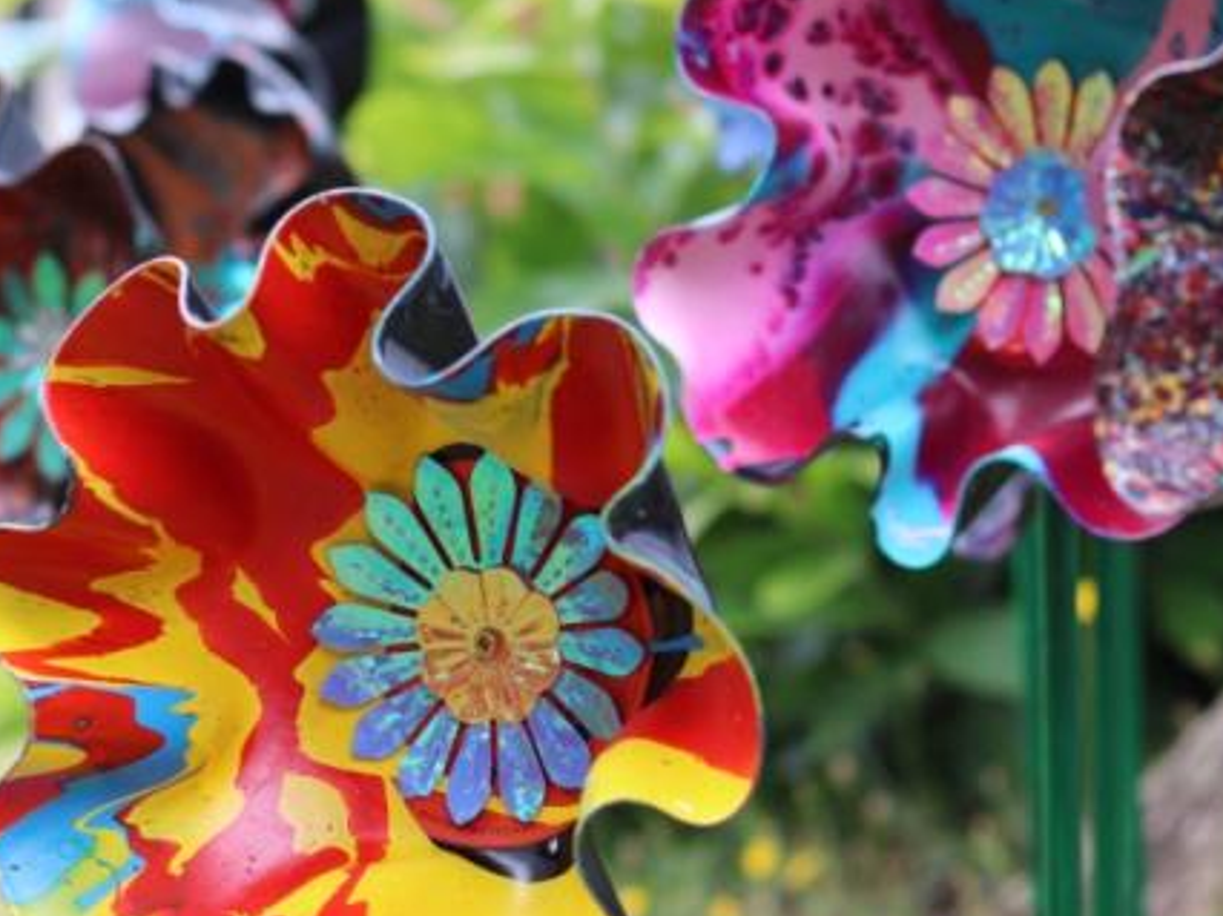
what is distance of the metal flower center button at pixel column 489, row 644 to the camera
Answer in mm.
About 1008 mm
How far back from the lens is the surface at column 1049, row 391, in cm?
About 112.9 cm
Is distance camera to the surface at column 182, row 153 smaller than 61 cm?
No
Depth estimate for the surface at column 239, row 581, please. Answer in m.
About 1.032 m
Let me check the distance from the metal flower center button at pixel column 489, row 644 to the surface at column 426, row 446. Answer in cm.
About 5.4 cm
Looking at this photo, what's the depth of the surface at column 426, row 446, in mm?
About 1001 mm
